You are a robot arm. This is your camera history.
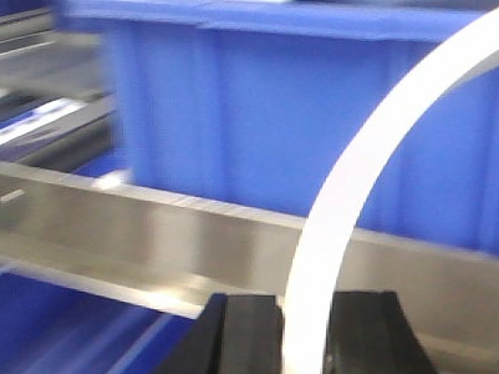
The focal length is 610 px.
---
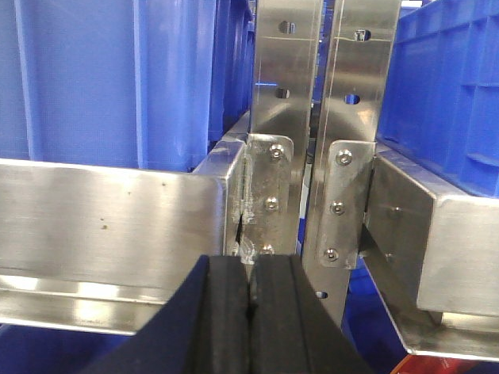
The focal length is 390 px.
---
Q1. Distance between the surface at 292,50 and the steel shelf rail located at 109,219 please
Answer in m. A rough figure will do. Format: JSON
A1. {"answer_m": 0.18}

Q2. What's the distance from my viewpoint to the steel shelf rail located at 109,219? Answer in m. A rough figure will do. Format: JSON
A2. {"answer_m": 0.21}

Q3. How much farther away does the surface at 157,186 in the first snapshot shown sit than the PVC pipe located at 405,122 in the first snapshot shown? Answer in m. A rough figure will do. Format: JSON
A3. {"answer_m": 0.40}

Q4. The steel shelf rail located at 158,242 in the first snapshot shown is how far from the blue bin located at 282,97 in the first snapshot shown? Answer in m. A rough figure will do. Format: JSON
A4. {"answer_m": 0.17}

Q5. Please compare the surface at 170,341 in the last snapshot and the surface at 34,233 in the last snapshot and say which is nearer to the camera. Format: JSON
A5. {"answer": "surface at 170,341 in the last snapshot"}

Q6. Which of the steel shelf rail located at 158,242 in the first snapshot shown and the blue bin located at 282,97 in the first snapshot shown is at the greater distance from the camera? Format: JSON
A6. {"answer": "steel shelf rail"}

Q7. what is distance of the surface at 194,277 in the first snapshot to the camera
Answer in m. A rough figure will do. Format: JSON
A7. {"answer_m": 0.51}

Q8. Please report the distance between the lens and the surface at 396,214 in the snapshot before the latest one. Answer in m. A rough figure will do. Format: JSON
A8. {"answer_m": 0.43}

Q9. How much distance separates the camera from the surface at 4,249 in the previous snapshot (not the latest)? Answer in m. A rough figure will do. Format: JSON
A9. {"answer_m": 0.61}

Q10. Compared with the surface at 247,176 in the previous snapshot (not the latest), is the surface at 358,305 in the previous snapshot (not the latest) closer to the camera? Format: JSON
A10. {"answer": true}

